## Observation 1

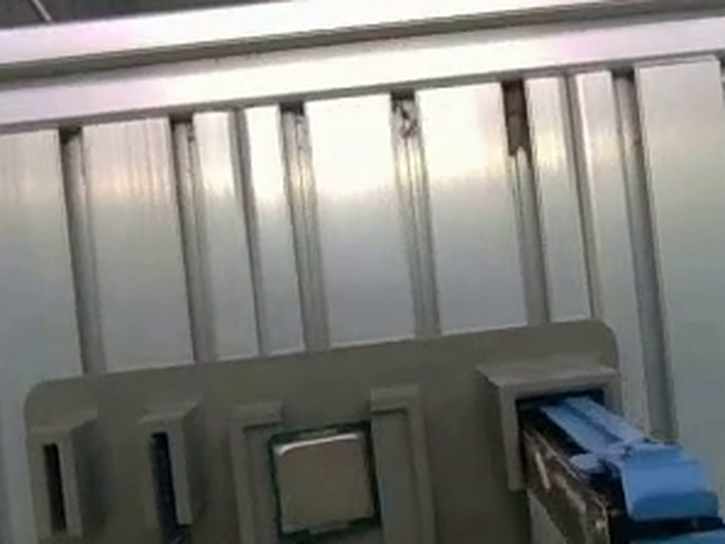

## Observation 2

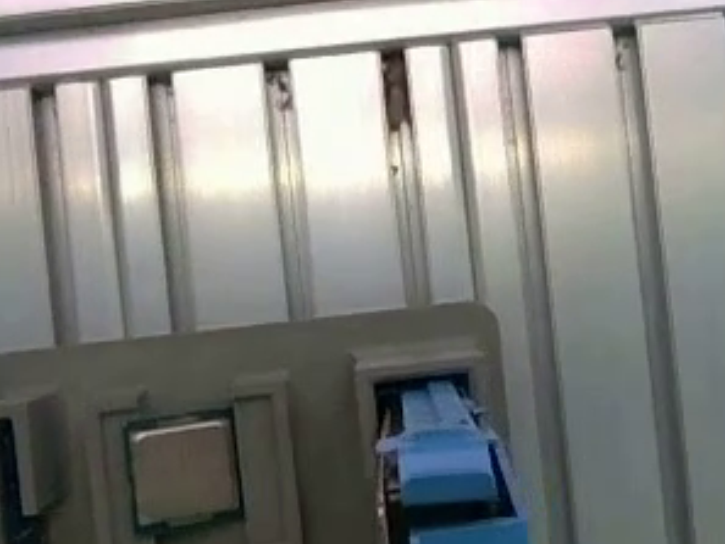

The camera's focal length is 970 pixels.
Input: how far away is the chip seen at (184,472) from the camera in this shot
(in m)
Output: 0.31
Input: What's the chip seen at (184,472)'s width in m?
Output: 0.03
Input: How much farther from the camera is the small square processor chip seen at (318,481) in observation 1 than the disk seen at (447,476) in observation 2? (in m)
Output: 0.16
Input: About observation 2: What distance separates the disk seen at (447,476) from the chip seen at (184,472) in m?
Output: 0.17
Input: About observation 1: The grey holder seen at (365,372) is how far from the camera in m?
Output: 0.34
